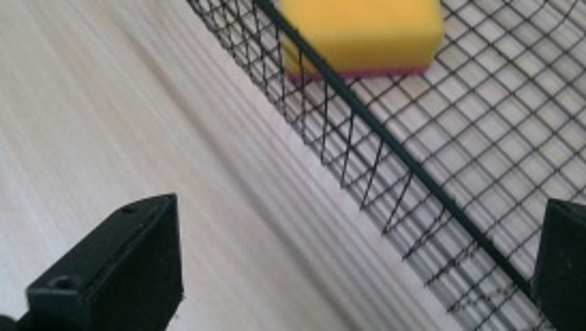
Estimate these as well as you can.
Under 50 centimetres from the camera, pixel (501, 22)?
yes
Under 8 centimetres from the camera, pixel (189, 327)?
no
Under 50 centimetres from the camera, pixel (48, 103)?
yes
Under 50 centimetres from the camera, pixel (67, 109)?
yes
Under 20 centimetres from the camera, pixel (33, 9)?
no
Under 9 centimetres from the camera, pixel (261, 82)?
no
